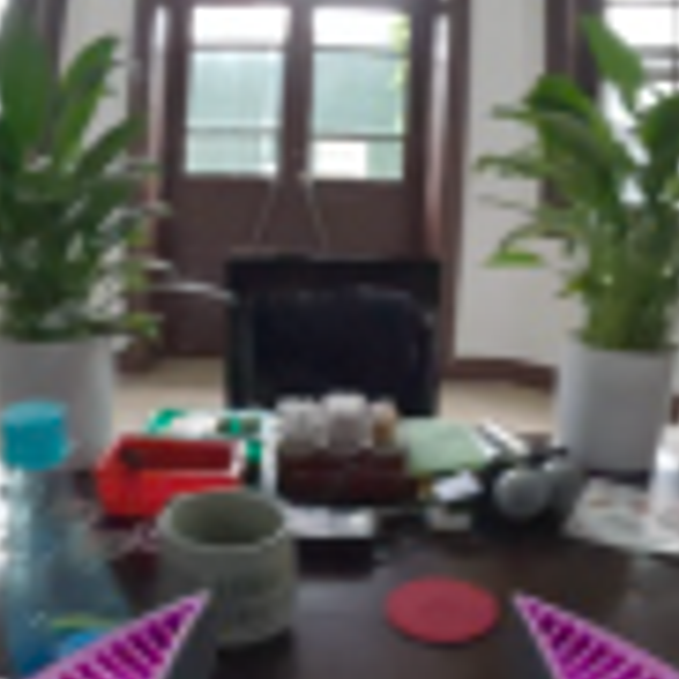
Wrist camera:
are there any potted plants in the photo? yes, leafy green ones
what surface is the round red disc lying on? it's lying on a dark tabletop.
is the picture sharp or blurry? pretty blurry and low-res
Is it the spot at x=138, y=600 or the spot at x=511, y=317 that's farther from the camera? the spot at x=511, y=317
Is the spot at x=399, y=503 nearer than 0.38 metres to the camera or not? no
